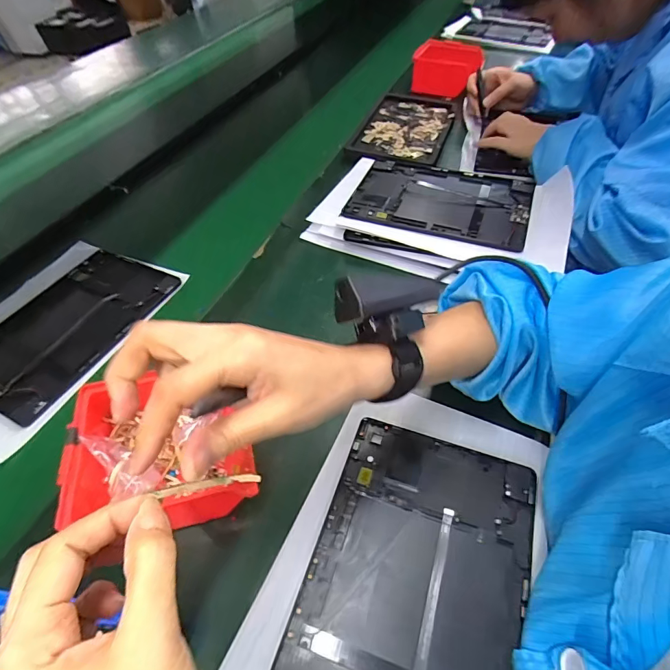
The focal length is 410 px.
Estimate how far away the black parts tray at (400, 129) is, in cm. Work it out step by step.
Edges: (346, 148), (452, 105)
Real size ≈ 21.5 cm
Apparent size = √((452 - 346)² + (148 - 105)²) = 114 px
Depth = focal length · real size / apparent size = 410 · 21.5 / 114 = 77.3 cm
